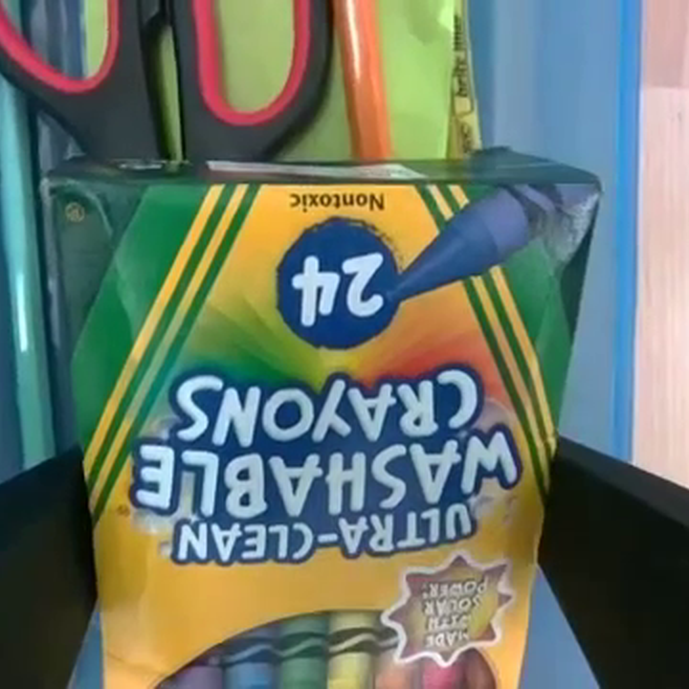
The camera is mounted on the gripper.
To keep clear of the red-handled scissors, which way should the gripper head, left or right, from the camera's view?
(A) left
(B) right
(B)
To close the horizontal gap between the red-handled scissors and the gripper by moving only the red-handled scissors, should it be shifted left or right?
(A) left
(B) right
(B)
